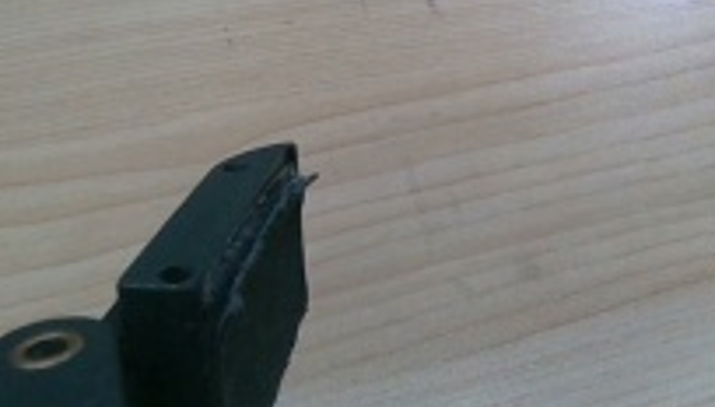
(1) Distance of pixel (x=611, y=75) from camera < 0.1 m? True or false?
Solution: false
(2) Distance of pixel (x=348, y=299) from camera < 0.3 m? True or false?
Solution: true
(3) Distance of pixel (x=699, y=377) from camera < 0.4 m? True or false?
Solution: true
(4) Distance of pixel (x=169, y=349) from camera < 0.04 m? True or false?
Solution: false
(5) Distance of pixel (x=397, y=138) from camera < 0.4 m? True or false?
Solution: true
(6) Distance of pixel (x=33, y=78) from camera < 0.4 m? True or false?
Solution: true
